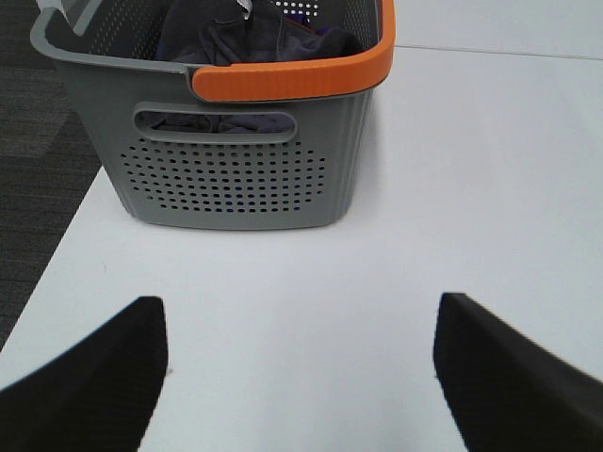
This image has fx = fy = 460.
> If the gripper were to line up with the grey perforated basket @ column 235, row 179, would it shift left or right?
left
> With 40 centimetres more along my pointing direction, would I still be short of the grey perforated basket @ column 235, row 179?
no
